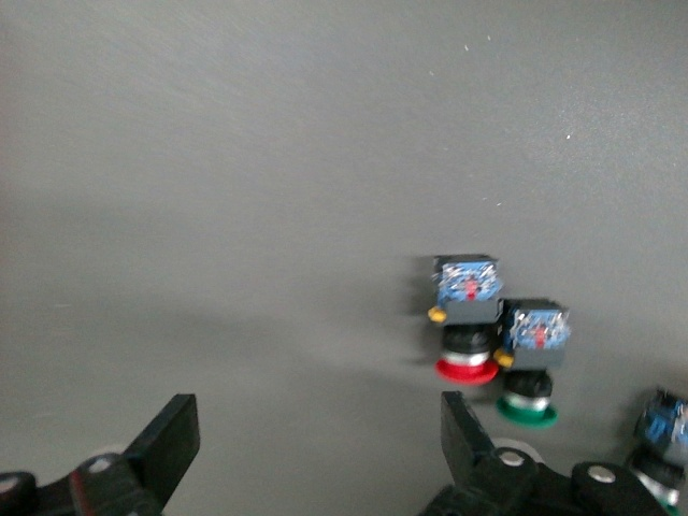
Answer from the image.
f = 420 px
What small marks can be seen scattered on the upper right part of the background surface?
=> Tiny white specks
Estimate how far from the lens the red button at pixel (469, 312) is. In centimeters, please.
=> 24.9
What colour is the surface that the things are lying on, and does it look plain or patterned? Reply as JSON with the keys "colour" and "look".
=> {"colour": "grey", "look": "plain"}
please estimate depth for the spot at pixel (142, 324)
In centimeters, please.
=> 28.4
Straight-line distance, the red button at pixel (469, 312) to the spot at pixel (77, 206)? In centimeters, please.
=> 25.8
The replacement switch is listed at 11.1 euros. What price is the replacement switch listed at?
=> 11.1 euros
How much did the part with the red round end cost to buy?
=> I can't tell what it cost from the photo.
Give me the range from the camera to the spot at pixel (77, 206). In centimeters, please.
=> 26.9
